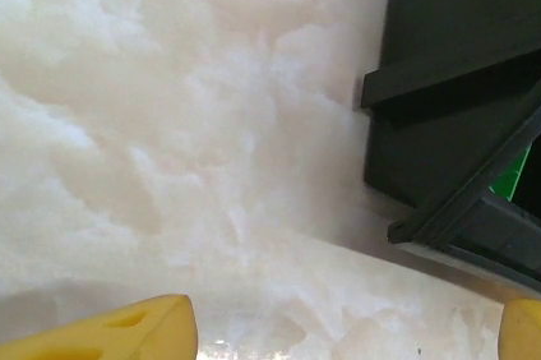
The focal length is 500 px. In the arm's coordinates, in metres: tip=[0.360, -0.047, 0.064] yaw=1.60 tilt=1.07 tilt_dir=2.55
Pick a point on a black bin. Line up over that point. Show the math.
Black bin: pixel (518, 59)
Spot straight below the gripper: (201, 320)
Error right in the image ≈ 0.049 m
Error up in the image ≈ 0.069 m
Image right, in the arm's axes = (cos(yaw), sin(yaw)) = (cos(1.60), sin(1.60)) = (-0.029, 1.000)
Image up, in the arm's axes = (-sin(yaw), cos(yaw)) = (-1.000, -0.029)
Move = error right × image right + error up × image up = 0.049 × (-0.029, 1.000) + 0.069 × (-1.000, -0.029) = (-0.070, 0.047) m
Target = tip + move = (0.360, -0.047) + (-0.070, 0.047) = (0.290, 0.000) m
Distance to move = √((-0.070)² + 0.047²) = 0.084 m
Already lined up (within 0.02 m)? 0.084 ≥ 0.02, so no
